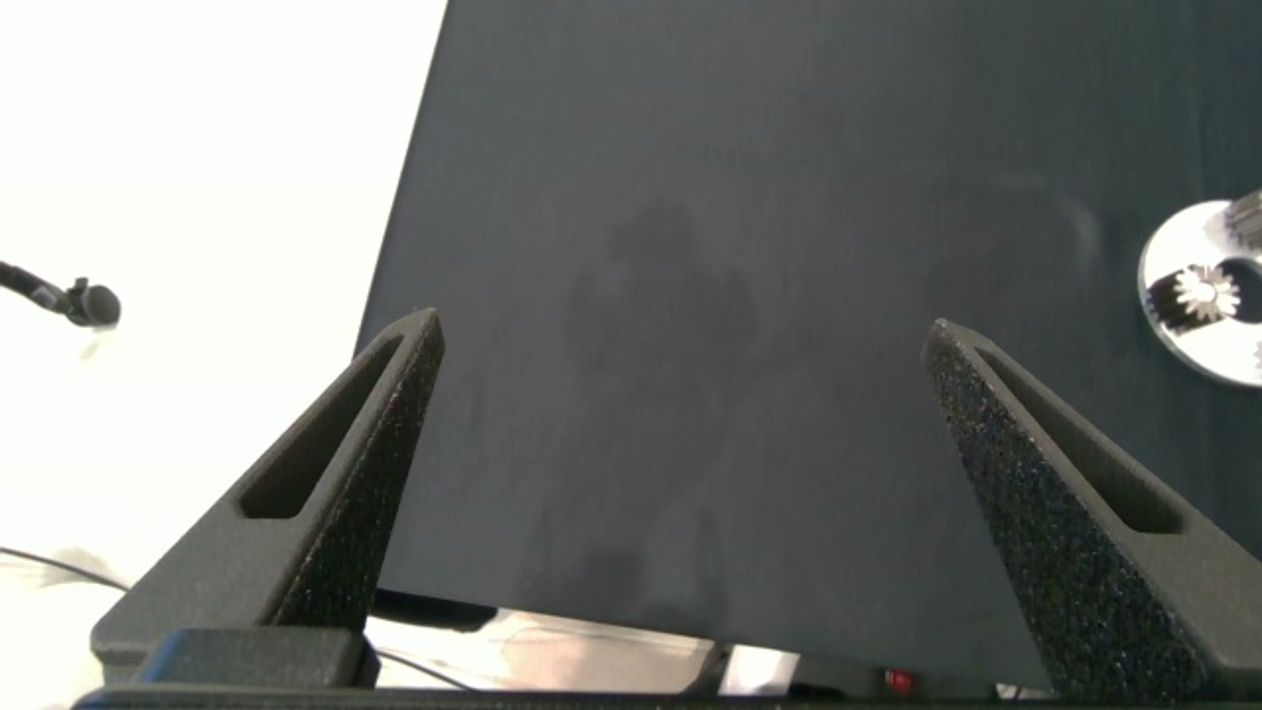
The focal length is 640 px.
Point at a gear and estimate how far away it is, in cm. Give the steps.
Location: (1193, 296)
Edge pixels: (1183, 269), (1202, 325)
Span in the image = √((1202 − 1183)² + (325 − 269)²) = 59 px
True span ≈ 3.9 cm
Distance from the camera = focal length × true span / span in the image = 640 × 3.9 / 59 = 42.3 cm
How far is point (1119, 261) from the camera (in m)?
0.455
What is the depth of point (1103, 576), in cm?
7.6
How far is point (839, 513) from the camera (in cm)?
42.1
